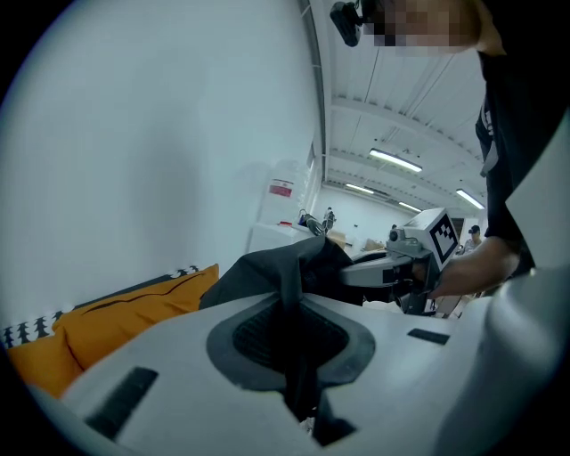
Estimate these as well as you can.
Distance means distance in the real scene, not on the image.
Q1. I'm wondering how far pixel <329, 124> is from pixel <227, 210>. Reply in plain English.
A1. I'd say 2.57 metres.

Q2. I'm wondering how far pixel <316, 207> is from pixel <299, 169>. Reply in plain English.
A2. I'd say 5.51 metres.

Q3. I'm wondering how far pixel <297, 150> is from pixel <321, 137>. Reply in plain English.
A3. I'd say 1.86 metres.

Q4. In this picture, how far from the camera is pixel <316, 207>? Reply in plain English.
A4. I'd estimate 6.18 metres.

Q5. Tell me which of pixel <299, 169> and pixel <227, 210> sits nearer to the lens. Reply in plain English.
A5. Pixel <227, 210> is nearer the lens.

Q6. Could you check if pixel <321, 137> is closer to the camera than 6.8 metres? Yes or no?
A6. Yes.

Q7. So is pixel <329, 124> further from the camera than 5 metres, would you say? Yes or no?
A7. No.

